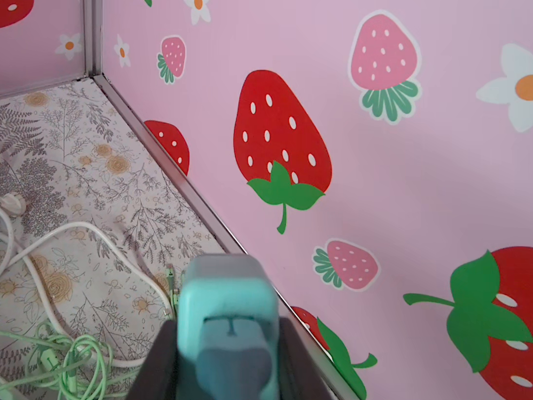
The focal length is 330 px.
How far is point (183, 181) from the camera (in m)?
0.630
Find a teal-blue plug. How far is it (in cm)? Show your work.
Position in the image: (235, 359)
Endpoints: (200, 385), (265, 385)
Span in pixels = 265 − 200 = 65 px
Real span ≈ 1.5 cm
Distance from the camera = focal length × real span ÷ span in pixels = 330 × 1.5 ÷ 65 = 7.6 cm
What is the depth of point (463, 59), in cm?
27.3
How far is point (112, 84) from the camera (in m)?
0.752
